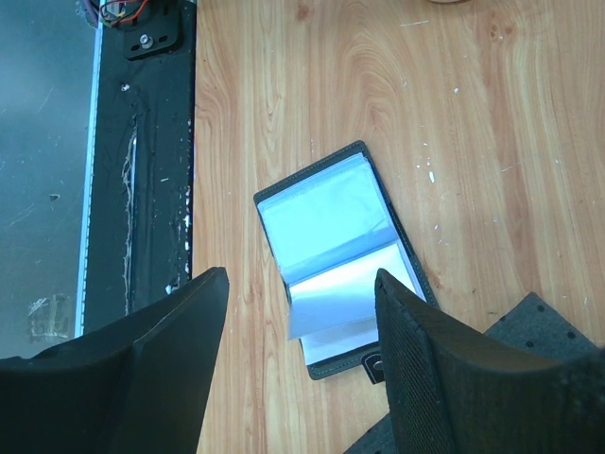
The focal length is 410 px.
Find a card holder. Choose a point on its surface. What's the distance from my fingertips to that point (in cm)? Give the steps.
Where the fingertips would meet: pixel (296, 278), depth ≈ 14.9 cm
Card holder: pixel (348, 241), depth ≈ 30.6 cm
Ahead = object depth − fingertip depth = 30.6 − 14.9 = 15.7 cm
Right of the fingertips ≈ 3.2 cm
Down from the fingertips ≈ -0.7 cm
Total distance = √(ahead² + right² + down²) = √(15.7² + 3.2² + (-0.7)²) = 16.0 cm
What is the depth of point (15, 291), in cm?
42.8
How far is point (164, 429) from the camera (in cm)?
8.8
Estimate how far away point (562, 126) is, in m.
0.28
